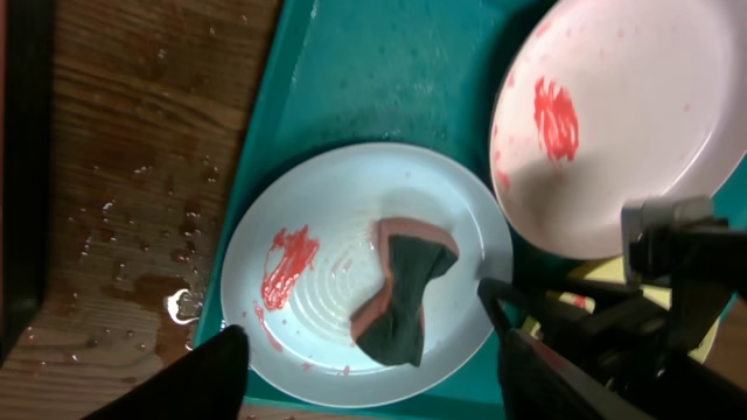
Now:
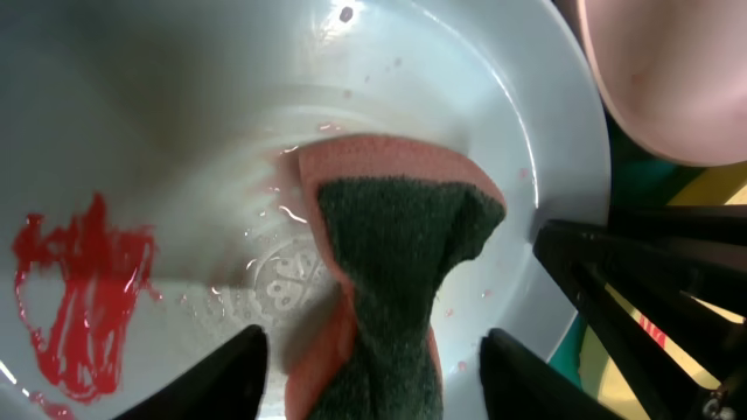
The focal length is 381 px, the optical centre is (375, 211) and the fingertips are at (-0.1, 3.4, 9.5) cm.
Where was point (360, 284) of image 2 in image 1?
[397, 277]
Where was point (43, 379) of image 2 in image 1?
[260, 295]
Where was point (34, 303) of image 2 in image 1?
[270, 262]
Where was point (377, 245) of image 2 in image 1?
[407, 262]
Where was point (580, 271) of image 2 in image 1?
[494, 303]
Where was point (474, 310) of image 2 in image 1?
[447, 313]
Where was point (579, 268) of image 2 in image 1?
[494, 301]
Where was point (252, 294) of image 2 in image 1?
[348, 277]
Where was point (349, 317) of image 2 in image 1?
[388, 293]
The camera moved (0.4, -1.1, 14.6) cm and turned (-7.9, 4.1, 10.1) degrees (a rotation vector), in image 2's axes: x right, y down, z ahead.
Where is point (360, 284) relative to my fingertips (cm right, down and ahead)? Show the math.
Same point in image 1: (397, 277)
Lens distortion: small
Corrected for the turn = (397, 277) rotated by (7.9, -4.1, -10.1) degrees = (376, 222)
Parallax in y = 222 − 284 = -62 px
Pixels from centre = 222 − 211 = 11 px
Depth = (focal length × move down − pixels from centre × move ahead) ÷ parallax = (381 × (-1.1) − 11 × 14.6) ÷ (-62) = (-419.1 − 160.6) ÷ (-62) = -579.7 ÷ (-62) = 9.4 cm
Right of the camera = (x − centre x) × depth ÷ focal length = (360 − 375) × 9.4 ÷ 381 = -0.4 cm
Down from the camera = (y − centre y) × depth ÷ focal length = (284 − 211) × 9.4 ÷ 381 = 1.8 cm
From the fingertips = (right, down, depth) − fingertips = (-0.4, 1.8, 9.4) − (-0.1, 3.4, 9.5) = (-0.3, -1.6, -0.1) cm
Between the fingers? maybe
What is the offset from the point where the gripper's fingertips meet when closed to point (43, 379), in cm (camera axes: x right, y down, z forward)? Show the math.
Same point in image 1: (260, 295)
Lens distortion: small
Corrected for the turn = (260, 295) rotated by (7.9, -4.1, -10.1) degrees = (245, 264)
Parallax in x = 245 − 43 = 202 px
Pixels from centre = 245 − 375 = -130 px
Depth = (focal length × move right − pixels from centre × move ahead) ÷ parallax = (381 × 0.4 − (-130) × 14.6) ÷ 202 = (152.4 − (-1898)) ÷ 202 = 2050.4 ÷ 202 = 10.2 cm
Right of the camera = (x − centre x) × depth ÷ focal length = (43 − 375) × 10.2 ÷ 381 = -8.9 cm
Down from the camera = (y − centre y) × depth ÷ focal length = (379 − 211) × 10.2 ÷ 381 = 4.5 cm
From the fingertips = (right, down, depth) − fingertips = (-8.9, 4.5, 10.2) − (-0.1, 3.4, 9.5) = (-8.8, 1.1, 0.7) cm
Between the fingers? no
